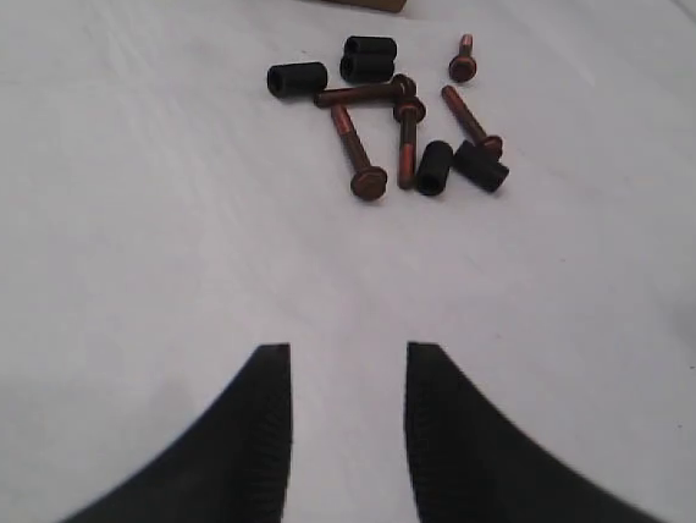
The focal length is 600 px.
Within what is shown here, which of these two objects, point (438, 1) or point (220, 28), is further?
point (438, 1)

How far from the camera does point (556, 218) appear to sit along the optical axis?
1.279ft

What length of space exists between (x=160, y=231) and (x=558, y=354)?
0.20 meters

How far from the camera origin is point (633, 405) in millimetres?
311

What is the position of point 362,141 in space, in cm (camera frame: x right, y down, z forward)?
(0.8, -7.2, 35.7)

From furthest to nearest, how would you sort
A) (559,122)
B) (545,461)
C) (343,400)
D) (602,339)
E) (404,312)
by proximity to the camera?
(559,122) > (602,339) > (404,312) > (343,400) > (545,461)

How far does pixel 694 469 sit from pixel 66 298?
0.29 metres

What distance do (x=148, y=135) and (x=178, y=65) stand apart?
0.209 feet

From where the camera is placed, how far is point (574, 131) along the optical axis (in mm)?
478

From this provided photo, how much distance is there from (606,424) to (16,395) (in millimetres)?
251

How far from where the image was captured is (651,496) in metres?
0.28

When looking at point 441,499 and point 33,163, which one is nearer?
point 441,499

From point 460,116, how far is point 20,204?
28.0cm

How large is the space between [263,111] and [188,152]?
0.06 meters

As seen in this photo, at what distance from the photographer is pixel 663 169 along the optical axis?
497 mm

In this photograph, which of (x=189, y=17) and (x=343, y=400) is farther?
(x=189, y=17)

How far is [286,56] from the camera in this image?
14.88 inches

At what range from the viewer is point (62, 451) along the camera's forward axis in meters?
0.19

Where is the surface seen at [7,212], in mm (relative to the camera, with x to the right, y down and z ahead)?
(-131, -19, 232)

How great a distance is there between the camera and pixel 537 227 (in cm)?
37.5

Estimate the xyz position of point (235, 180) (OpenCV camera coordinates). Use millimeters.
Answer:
(-55, -40, 292)

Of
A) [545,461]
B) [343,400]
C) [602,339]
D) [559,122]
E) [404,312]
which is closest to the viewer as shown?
[545,461]

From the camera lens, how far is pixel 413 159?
35.2cm
